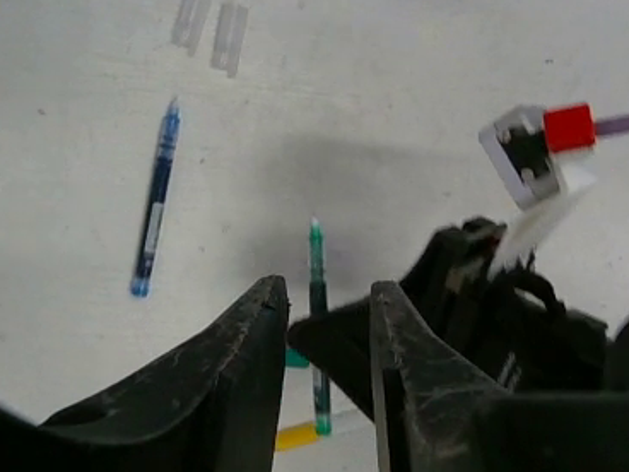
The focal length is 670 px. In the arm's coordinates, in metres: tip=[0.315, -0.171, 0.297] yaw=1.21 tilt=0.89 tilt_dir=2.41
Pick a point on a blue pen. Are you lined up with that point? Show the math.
Blue pen: pixel (168, 134)
Going straight down, the gripper lands at: (162, 214)
Offset right in the picture ~ 0.005 m
Offset up in the picture ~ 0.049 m
Picture right, in the arm's axes = (cos(yaw), sin(yaw)) = (cos(1.21), sin(1.21)) = (0.353, 0.936)
Picture up, in the arm's axes = (-sin(yaw), cos(yaw)) = (-0.936, 0.353)
Move = offset right * picture right + offset up * picture up = 0.005 * (0.353, 0.936) + 0.049 * (-0.936, 0.353) = (-0.044, 0.022) m
Target = tip + move = (0.315, -0.171) + (-0.044, 0.022) = (0.271, -0.149) m
Distance to move = sqrt((-0.044)**2 + 0.022**2) = 0.049 m
Lined up (within 0.02 m)? 0.049 >= 0.02, so no
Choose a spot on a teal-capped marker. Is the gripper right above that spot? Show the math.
Teal-capped marker: pixel (313, 238)
Going straight down, the gripper lands at: (162, 214)
Offset right in the picture ~ 0.098 m
Offset up in the picture ~ -0.019 m
Picture right, in the arm's axes = (cos(yaw), sin(yaw)) = (cos(1.21), sin(1.21)) = (0.353, 0.936)
Picture up, in the arm's axes = (-sin(yaw), cos(yaw)) = (-0.936, 0.353)
Move = offset right * picture right + offset up * picture up = 0.098 * (0.353, 0.936) + (-0.019) * (-0.936, 0.353) = (0.052, 0.085) m
Target = tip + move = (0.315, -0.171) + (0.052, 0.085) = (0.367, -0.086) m
Distance to move = sqrt(0.052**2 + 0.085**2) = 0.100 m
Lined up (within 0.02 m)? 0.100 >= 0.02, so no
